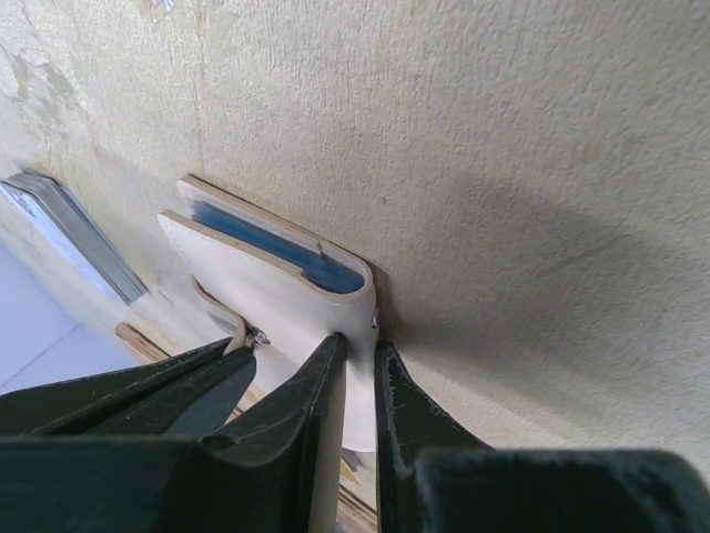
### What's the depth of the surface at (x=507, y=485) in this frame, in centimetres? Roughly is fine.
Roughly 3 centimetres

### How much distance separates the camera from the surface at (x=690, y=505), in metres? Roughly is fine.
Roughly 0.03 metres

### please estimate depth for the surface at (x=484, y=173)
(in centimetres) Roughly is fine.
Roughly 8 centimetres

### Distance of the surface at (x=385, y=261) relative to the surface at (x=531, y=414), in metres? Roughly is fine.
Roughly 0.06 metres

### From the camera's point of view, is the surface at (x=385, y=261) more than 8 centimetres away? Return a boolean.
True

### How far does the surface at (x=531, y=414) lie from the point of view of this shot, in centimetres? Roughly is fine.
Roughly 13 centimetres

